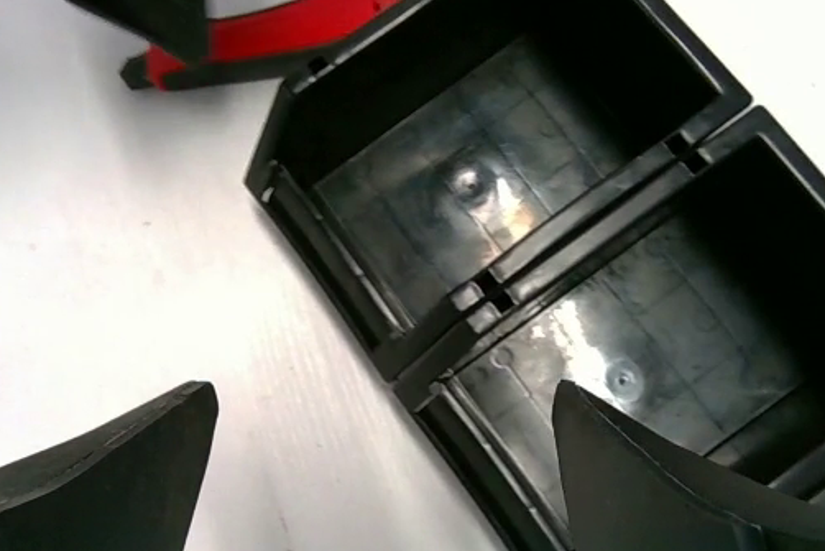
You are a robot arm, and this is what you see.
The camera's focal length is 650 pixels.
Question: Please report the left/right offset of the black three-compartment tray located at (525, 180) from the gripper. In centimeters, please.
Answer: 6.3 cm right

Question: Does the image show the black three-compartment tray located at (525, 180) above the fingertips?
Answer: yes

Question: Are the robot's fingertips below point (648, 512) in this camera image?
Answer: no

